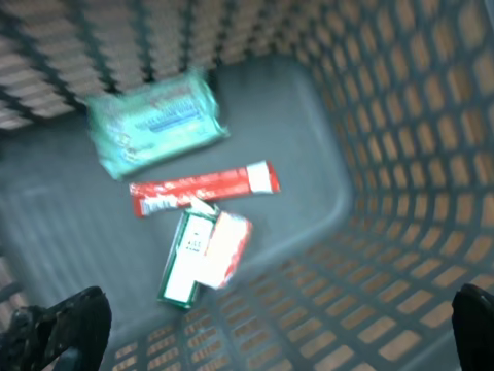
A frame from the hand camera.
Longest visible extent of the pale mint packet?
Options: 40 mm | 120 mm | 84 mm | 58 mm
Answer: 120 mm
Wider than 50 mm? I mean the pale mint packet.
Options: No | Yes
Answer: Yes
